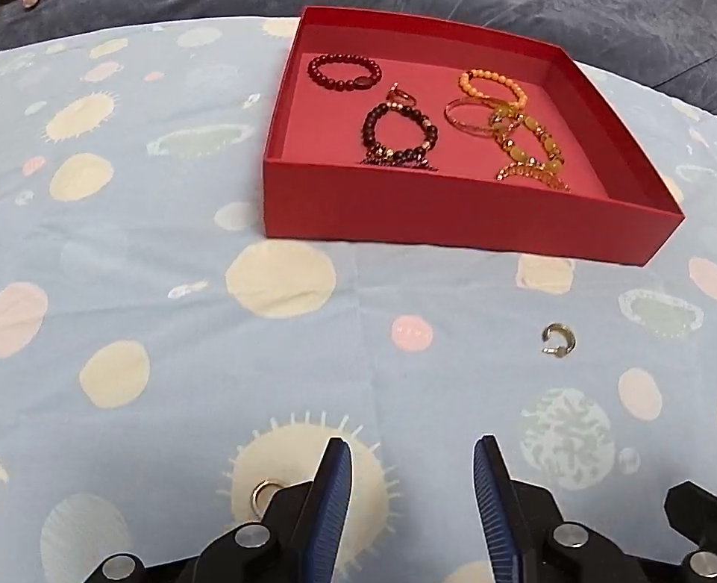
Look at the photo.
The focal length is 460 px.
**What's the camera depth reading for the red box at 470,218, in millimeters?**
226 millimetres

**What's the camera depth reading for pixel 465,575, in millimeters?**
146 millimetres

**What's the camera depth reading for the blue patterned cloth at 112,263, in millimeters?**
217 millimetres

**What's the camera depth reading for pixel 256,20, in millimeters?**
427 millimetres

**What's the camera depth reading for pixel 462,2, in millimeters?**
768 millimetres

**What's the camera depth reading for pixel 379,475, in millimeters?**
169 millimetres

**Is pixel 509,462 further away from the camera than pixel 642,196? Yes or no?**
no

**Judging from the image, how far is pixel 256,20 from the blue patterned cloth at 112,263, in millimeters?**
347 millimetres

